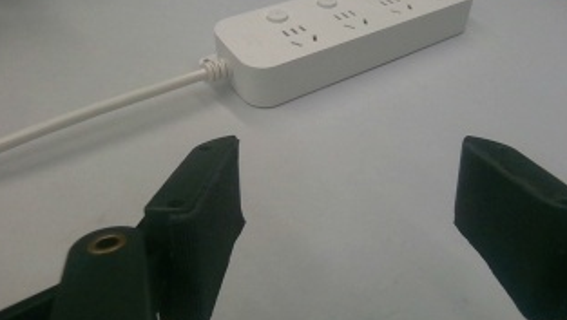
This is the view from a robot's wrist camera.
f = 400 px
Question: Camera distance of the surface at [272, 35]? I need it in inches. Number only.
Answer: 10.0

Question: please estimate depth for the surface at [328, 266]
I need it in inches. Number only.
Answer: 7.1

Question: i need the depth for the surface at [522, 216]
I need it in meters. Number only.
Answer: 0.074

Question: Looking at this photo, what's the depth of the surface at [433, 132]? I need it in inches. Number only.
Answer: 9.3

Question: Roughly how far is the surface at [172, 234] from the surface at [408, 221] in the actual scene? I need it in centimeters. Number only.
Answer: 15.1

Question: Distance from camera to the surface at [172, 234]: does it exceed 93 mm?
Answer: No

